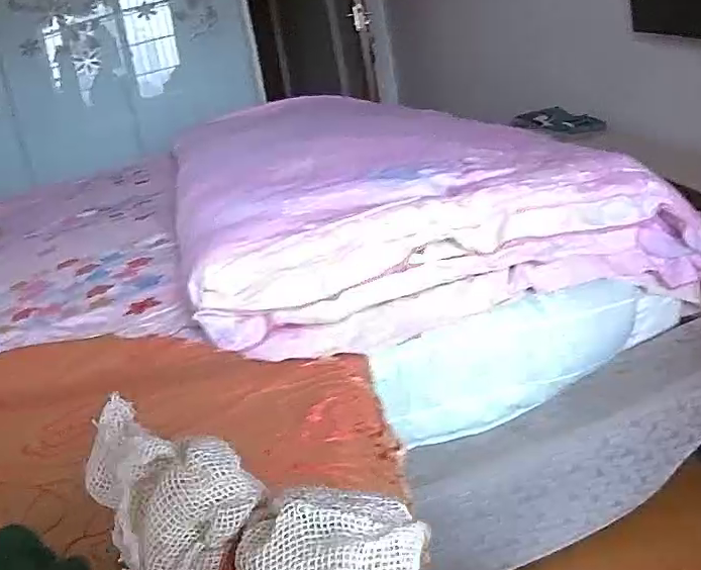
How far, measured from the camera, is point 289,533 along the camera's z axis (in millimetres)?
89

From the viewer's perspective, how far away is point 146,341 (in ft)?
1.734

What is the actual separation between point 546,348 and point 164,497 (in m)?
0.850

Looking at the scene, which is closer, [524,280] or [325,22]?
[524,280]

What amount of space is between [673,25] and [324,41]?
9.624ft

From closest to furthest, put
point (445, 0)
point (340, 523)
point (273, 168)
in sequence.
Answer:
1. point (340, 523)
2. point (273, 168)
3. point (445, 0)

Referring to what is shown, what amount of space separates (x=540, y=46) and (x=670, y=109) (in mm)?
847

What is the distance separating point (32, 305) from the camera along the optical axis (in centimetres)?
102.4

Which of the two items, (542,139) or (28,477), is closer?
(28,477)

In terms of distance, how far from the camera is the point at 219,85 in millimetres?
3569

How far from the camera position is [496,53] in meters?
3.078

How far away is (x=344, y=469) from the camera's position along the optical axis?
32.2 cm

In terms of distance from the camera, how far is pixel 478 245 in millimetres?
848

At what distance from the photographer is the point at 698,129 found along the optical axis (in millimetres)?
1916

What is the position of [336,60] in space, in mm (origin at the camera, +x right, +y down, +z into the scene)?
(-59, -1589, 4174)

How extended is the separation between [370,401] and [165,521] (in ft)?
1.006

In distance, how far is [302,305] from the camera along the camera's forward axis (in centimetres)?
78.5

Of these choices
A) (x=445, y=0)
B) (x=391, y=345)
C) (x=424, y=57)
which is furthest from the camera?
(x=424, y=57)

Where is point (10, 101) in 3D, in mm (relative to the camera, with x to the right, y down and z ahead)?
(-1915, -1197, 3189)

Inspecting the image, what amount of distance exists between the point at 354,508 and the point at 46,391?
0.441m

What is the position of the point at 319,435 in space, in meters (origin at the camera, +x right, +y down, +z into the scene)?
(-0.017, 0.086, 0.351)

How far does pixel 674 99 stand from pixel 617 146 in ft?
0.975

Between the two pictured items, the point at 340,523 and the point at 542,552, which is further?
the point at 542,552
